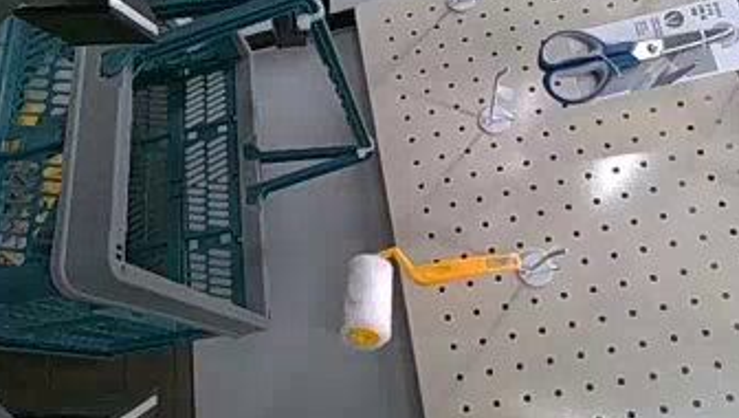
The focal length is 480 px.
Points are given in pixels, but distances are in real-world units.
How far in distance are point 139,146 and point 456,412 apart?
409 millimetres

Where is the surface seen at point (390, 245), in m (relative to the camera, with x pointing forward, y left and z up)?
(0.543, -0.024, -0.042)

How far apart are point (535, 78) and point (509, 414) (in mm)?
361

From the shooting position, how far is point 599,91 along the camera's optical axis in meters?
0.428

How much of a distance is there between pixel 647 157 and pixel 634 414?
10.03 inches

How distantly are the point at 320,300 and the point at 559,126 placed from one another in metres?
0.329

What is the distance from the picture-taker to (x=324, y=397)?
1.664ft

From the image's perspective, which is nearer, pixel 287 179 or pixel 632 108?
pixel 287 179

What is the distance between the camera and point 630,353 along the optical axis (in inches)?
16.86

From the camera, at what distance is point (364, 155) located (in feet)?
1.452

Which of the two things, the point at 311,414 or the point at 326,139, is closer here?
the point at 311,414

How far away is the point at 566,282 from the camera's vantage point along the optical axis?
45.9cm

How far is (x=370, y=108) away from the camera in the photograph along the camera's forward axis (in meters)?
0.597

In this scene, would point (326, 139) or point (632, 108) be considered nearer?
point (632, 108)

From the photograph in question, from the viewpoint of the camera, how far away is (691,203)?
1.506ft

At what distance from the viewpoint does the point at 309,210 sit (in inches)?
22.82

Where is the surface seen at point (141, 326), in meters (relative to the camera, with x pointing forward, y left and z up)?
(0.350, 0.165, -0.086)

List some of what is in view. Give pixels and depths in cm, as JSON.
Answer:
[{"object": "crate", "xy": [174, 170], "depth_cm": 47.3}]
